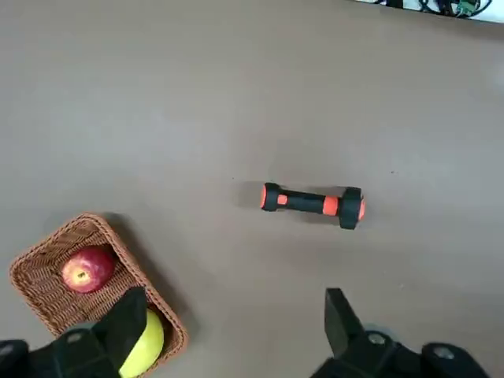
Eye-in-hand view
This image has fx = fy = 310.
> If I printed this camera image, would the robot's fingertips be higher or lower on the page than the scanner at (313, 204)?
lower
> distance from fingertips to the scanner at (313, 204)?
approx. 0.372 meters
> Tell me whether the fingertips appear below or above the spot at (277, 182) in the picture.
below
